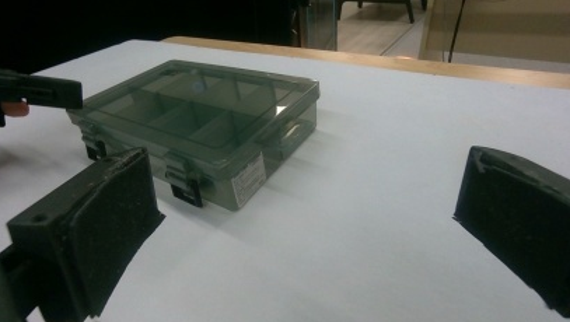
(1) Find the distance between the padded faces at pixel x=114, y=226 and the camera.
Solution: About 7 cm.
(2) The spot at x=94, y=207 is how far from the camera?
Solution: Close to 6 cm.
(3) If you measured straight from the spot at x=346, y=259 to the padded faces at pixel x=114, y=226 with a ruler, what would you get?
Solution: It comes to 14 cm.
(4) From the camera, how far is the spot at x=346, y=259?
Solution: About 18 cm.
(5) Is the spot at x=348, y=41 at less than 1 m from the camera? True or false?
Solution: False
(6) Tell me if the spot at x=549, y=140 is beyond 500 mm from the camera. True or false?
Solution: False
